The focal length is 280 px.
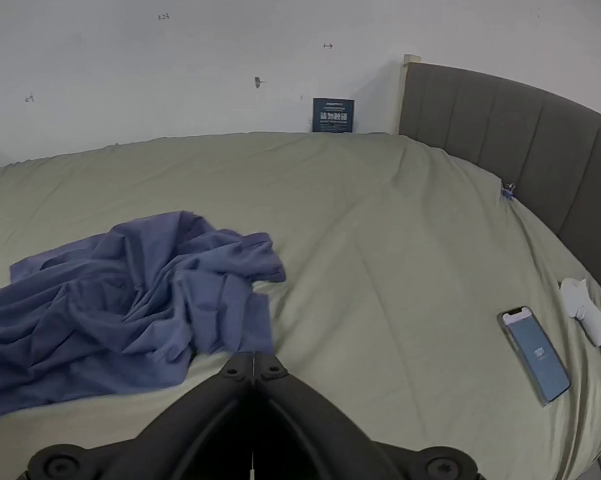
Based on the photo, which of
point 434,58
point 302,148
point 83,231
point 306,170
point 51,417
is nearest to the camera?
point 51,417

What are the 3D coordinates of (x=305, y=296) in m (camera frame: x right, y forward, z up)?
(0.007, 0.315, -0.065)

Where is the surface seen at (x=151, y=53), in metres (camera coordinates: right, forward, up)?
(-0.507, 0.758, 0.684)

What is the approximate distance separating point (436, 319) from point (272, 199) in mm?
326

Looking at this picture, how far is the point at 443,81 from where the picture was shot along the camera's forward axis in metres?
0.726

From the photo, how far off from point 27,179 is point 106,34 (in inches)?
23.55

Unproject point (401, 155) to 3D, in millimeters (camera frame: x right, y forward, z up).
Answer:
(290, 741, 234)

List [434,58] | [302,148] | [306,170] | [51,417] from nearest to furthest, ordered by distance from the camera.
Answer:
[51,417] < [306,170] < [302,148] < [434,58]

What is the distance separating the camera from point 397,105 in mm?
1055

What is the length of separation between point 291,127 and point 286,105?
9.4cm

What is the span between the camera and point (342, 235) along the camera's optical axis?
16.33 inches

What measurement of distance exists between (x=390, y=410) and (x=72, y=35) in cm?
133.9

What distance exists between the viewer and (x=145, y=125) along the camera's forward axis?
90.5cm

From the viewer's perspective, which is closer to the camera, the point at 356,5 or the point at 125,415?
the point at 125,415

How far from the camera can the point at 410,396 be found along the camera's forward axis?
0.756 ft

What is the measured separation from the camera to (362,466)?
1.92 inches

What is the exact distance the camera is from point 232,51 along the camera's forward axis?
84.5cm

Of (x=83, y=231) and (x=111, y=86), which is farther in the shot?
(x=111, y=86)

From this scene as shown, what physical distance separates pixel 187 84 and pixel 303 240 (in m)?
0.851

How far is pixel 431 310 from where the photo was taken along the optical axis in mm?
316

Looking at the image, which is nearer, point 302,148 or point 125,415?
point 125,415

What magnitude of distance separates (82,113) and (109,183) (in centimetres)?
60.6

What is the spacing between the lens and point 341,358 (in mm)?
258
